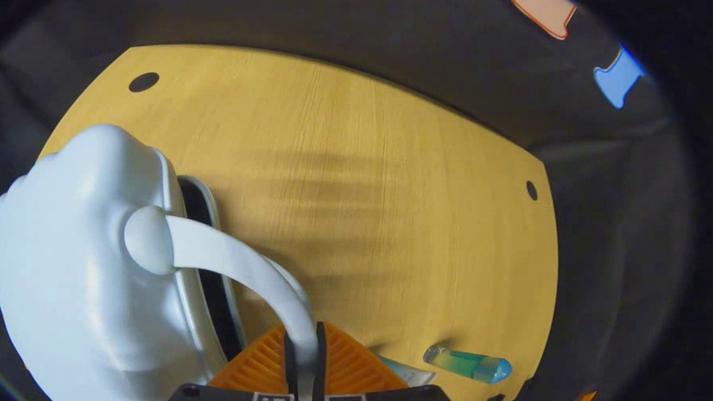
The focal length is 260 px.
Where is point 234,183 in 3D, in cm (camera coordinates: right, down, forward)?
(-14.1, -2.5, 27.2)

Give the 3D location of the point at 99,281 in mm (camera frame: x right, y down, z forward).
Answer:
(-115, 39, 64)

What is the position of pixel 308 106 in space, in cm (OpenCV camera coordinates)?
(-6.5, -15.8, 34.6)

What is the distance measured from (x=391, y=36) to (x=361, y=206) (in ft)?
1.015

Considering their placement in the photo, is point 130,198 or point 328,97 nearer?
point 130,198

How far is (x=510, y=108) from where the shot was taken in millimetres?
426

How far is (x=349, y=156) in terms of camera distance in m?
0.345

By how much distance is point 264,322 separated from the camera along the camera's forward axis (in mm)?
227

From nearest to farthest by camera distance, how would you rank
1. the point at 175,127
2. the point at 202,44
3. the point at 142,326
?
the point at 142,326 → the point at 175,127 → the point at 202,44

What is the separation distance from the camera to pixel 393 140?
1.266 ft

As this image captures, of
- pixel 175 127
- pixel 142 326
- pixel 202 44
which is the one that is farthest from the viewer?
pixel 202 44

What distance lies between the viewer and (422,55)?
0.355 meters

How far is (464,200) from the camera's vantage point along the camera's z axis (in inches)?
16.11

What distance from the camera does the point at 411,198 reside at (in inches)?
14.37

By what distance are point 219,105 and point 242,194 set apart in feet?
0.516

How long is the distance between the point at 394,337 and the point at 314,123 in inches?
13.87

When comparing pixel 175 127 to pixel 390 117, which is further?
pixel 390 117

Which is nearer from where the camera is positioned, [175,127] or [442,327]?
[175,127]

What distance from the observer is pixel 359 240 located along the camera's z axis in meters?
0.314

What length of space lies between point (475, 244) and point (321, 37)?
1.507 ft

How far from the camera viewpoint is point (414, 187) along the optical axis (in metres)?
0.373

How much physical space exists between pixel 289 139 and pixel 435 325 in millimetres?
364

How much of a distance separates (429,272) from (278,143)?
28.8 centimetres
